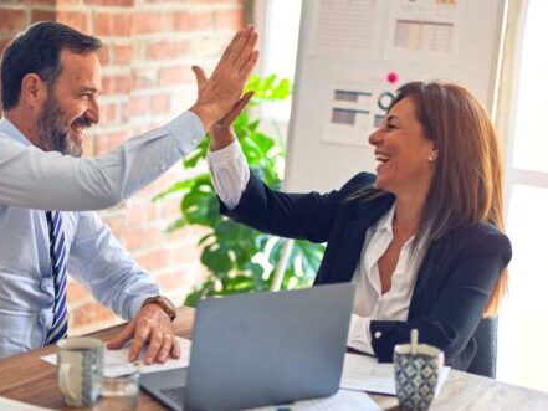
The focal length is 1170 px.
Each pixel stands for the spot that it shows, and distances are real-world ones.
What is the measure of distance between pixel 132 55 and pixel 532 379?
1574 mm

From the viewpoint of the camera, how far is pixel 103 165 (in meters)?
2.11

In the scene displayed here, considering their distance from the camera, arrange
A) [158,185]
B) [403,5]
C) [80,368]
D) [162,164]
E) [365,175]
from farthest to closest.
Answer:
[158,185], [403,5], [365,175], [162,164], [80,368]

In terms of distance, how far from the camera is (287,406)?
185cm

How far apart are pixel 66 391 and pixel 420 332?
0.69 metres

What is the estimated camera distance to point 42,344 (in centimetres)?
235

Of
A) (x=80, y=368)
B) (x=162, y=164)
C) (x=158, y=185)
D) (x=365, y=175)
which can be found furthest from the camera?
(x=158, y=185)

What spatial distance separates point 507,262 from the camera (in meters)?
2.31

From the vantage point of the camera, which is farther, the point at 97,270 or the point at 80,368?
the point at 97,270

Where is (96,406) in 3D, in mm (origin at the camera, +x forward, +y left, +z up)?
(1789, 273, -309)

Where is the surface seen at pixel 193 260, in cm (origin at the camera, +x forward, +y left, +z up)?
(408, 28, -19)

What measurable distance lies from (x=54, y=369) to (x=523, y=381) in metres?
2.01

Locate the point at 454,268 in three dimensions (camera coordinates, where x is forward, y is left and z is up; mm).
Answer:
(2271, -349, -123)

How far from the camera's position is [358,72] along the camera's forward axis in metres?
3.27

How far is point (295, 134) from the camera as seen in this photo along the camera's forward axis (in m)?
3.40

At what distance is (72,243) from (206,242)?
5.42 feet

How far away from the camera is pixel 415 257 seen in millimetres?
2362

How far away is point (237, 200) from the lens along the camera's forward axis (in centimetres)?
251

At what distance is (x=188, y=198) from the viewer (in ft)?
11.9

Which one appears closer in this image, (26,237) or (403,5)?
(26,237)

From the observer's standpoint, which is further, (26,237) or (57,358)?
(26,237)

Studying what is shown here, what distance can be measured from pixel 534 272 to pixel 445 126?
4.24 ft

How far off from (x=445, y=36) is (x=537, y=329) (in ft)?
3.30
